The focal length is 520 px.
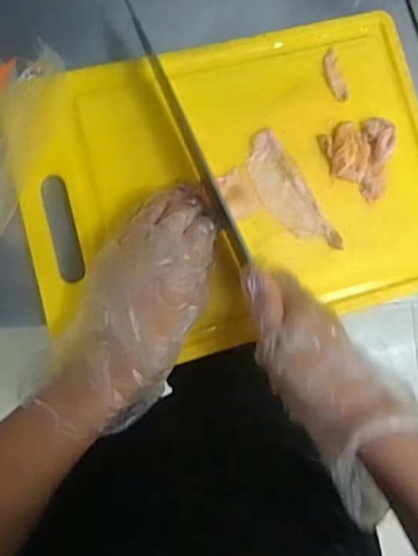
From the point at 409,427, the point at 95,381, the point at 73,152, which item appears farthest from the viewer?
the point at 73,152

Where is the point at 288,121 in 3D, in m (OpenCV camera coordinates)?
(0.067, -0.134, 0.423)

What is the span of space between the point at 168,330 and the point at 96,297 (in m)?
0.05

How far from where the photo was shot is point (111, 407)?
349mm

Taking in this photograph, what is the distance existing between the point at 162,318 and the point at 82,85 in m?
0.20

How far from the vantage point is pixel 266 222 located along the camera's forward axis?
0.42 meters

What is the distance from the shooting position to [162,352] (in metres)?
0.36

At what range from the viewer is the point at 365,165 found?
42.5 centimetres

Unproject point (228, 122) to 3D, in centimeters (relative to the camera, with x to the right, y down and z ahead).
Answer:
(1.6, -13.1, 41.4)

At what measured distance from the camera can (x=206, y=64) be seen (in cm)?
40.7

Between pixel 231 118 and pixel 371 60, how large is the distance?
13.9 centimetres

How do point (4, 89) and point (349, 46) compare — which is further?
point (349, 46)

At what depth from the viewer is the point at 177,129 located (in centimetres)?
40.5

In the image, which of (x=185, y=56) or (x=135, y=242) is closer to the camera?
(x=135, y=242)

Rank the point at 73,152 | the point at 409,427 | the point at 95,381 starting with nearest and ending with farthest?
1. the point at 409,427
2. the point at 95,381
3. the point at 73,152

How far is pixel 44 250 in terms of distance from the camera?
1.288 ft

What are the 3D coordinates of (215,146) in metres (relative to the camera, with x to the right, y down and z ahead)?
(0.006, -0.109, 0.414)

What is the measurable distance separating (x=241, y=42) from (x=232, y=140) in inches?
3.43

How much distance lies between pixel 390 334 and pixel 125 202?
42.87 inches

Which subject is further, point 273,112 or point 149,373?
point 273,112

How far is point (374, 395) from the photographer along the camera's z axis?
325 millimetres

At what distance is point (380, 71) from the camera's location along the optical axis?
0.44m

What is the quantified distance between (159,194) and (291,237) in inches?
4.54
